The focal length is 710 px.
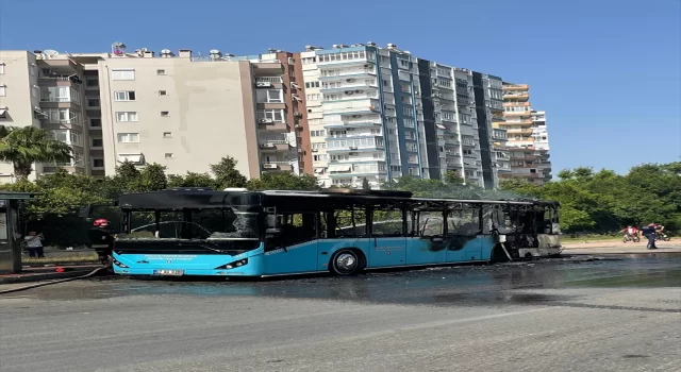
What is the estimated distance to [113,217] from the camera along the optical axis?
2042 cm

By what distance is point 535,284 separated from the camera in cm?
1645

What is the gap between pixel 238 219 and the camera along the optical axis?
59.5 feet

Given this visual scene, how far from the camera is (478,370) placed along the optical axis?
6.71 m

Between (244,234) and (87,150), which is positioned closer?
(244,234)

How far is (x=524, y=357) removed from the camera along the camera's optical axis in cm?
731

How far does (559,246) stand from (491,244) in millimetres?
5211

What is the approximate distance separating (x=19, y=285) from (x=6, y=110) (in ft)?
193

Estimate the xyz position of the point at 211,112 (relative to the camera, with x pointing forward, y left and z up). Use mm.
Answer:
(78625, 14320, 8191)

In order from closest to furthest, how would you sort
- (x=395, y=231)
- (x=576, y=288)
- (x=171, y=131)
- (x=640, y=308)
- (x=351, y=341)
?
(x=351, y=341)
(x=640, y=308)
(x=576, y=288)
(x=395, y=231)
(x=171, y=131)

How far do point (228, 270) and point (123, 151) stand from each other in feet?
202

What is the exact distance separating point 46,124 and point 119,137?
289 inches

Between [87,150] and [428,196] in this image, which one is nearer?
[428,196]

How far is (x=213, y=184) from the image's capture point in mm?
58375

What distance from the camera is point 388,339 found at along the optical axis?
27.9 feet

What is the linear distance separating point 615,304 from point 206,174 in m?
53.6

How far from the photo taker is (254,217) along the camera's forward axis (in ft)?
59.8

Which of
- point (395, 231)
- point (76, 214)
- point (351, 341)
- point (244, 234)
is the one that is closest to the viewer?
point (351, 341)

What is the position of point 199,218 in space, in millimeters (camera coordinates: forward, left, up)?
(18297, 3634, -837)

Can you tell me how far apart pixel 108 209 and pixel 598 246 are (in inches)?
1216

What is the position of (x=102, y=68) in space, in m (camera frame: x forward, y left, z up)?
(76.75, 25.71, 12.71)

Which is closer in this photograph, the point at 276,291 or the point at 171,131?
the point at 276,291

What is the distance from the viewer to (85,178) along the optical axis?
177ft
